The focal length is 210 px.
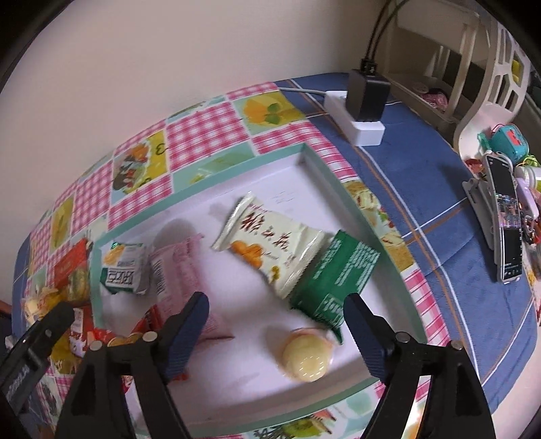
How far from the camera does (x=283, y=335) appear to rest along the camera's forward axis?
0.521ft

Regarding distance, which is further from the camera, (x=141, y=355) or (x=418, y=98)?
(x=418, y=98)

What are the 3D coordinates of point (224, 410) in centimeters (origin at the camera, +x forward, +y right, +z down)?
(13.4, -4.4, 15.3)

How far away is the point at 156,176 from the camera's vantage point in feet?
0.86

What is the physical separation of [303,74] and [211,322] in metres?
0.48

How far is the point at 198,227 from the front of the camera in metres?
0.21

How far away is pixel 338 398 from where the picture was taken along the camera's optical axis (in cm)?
11.2

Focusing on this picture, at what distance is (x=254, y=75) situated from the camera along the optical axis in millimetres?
319

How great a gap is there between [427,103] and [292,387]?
1.747 feet

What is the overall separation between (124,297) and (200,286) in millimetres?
125

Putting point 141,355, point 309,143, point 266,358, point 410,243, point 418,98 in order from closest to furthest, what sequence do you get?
point 141,355 → point 266,358 → point 410,243 → point 309,143 → point 418,98

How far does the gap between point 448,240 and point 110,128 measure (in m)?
0.57

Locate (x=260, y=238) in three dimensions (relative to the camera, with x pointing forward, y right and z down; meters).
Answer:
(0.176, -0.011, 0.000)

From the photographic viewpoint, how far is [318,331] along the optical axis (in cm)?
15.5

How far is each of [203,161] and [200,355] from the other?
0.23 meters

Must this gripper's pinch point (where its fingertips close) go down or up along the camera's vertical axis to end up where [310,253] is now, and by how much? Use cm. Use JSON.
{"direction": "up", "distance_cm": 2.3}

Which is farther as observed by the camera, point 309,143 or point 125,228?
point 309,143

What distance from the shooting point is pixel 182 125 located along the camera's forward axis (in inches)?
11.65

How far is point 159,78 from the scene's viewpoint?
0.25 meters

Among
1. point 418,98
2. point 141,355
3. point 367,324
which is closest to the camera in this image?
point 141,355

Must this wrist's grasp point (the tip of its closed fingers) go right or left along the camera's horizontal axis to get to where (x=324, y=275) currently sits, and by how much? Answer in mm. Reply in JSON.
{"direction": "right", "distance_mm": 37}

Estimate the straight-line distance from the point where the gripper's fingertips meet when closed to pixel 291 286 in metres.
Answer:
0.03

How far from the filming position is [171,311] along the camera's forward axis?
0.14 m

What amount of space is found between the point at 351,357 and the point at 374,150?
9.66 inches

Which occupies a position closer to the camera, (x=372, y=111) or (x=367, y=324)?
(x=367, y=324)

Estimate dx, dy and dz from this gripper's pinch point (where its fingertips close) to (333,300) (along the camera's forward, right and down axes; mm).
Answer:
(13, 42, 9)

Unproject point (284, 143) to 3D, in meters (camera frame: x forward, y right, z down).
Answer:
(0.256, 0.015, -0.126)
